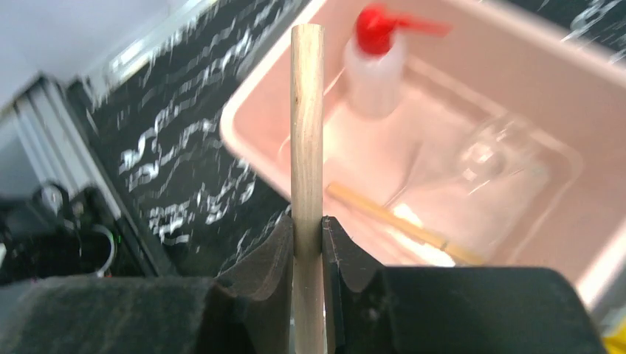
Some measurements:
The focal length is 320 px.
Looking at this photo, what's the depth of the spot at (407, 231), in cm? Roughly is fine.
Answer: 36
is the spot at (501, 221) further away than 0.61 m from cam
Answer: No
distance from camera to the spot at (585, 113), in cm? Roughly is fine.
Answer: 25
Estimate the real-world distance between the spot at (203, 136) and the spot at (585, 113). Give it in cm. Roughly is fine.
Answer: 42
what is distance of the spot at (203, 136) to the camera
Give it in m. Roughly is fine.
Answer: 0.44
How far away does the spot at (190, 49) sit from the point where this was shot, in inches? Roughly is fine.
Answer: 19
